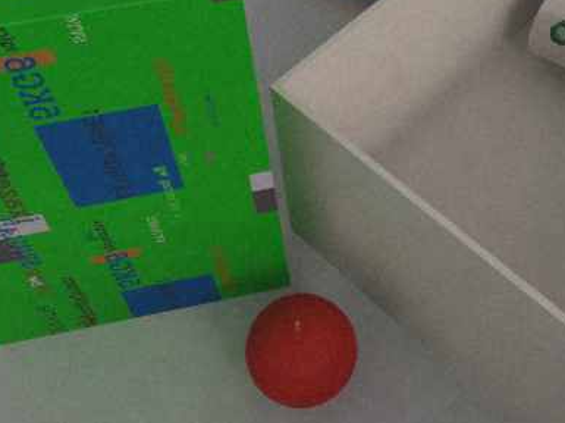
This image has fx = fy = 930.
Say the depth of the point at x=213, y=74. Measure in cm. 44.0cm
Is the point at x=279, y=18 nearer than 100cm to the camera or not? yep
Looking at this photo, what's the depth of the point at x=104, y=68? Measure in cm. 42.4cm
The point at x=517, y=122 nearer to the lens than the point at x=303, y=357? nope
